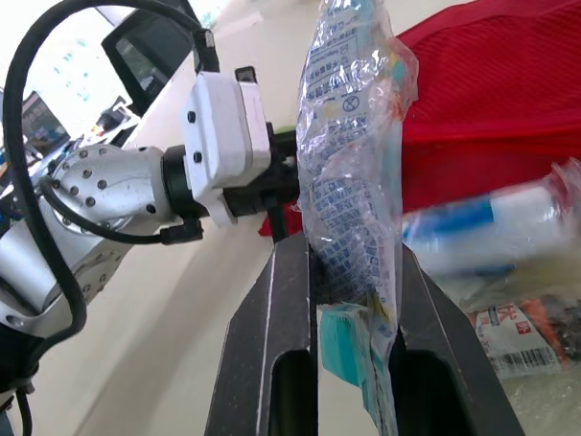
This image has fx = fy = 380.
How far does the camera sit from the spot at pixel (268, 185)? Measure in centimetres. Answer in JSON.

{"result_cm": 22.0}

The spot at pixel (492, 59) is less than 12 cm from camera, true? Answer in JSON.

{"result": false}

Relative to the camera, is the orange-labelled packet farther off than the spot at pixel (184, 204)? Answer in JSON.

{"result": false}

